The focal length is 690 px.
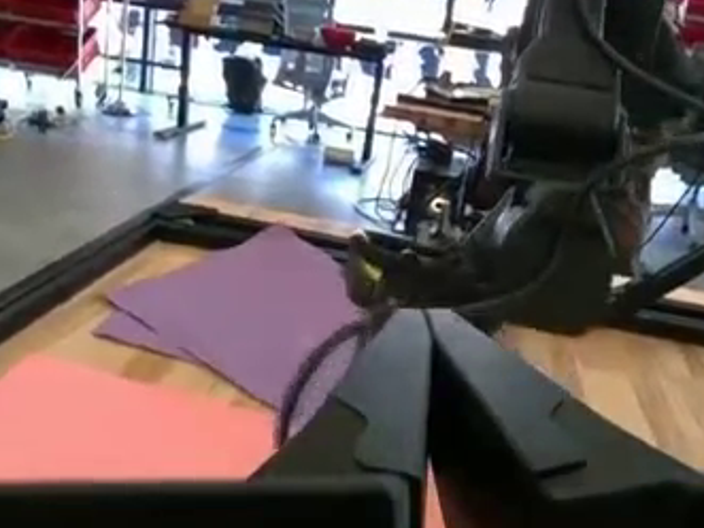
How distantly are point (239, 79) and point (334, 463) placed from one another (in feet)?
16.432

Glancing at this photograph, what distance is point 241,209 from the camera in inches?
34.98

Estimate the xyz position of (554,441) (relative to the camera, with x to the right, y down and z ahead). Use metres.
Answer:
(0.019, 0.017, 0.066)

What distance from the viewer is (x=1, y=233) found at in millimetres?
2921

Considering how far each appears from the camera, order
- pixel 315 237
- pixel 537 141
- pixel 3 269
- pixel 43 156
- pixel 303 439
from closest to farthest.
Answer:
pixel 303 439 < pixel 537 141 < pixel 315 237 < pixel 3 269 < pixel 43 156

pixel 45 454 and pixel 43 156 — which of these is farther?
pixel 43 156

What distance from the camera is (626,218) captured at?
1.362 feet

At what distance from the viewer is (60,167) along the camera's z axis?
389.6 cm

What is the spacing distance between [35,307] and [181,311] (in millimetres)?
120

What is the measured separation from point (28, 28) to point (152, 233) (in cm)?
456.9

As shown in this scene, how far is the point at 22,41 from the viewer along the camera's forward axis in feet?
15.213

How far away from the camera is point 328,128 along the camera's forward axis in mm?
4638

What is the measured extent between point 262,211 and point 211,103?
432.3 cm

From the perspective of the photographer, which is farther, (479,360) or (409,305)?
(409,305)

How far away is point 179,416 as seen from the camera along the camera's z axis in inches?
18.96

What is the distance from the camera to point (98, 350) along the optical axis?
0.547 meters

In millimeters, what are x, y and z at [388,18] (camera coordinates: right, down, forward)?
(234, -1594, 4381)

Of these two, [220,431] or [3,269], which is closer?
[220,431]

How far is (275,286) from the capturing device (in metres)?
0.704

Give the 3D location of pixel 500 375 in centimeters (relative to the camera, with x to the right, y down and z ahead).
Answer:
(1.7, 1.3, 8.1)

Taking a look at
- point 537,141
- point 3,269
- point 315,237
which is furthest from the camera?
point 3,269

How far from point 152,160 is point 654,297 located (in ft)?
12.950

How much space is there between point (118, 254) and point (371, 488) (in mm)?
721
